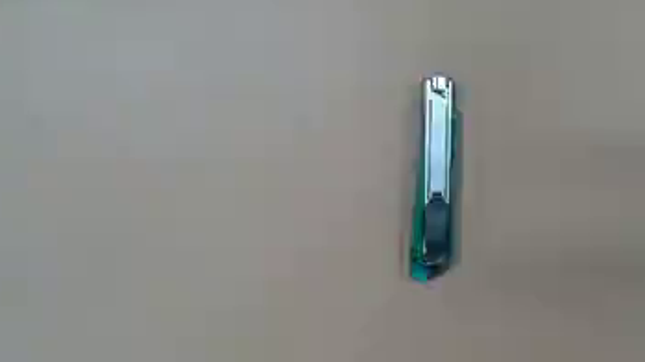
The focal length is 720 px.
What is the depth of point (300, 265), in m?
0.62
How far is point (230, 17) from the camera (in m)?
0.58
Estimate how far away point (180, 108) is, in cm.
59.6
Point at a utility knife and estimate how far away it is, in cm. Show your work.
Position in the image: (435, 180)
Edges: (429, 280), (445, 76)
Size in the image = √((445 − 429)² + (280 − 76)²) = 205 px
Actual size ≈ 17.3 cm
Depth = focal length × actual size / size in the image = 720 × 17.3 / 205 = 60.8 cm
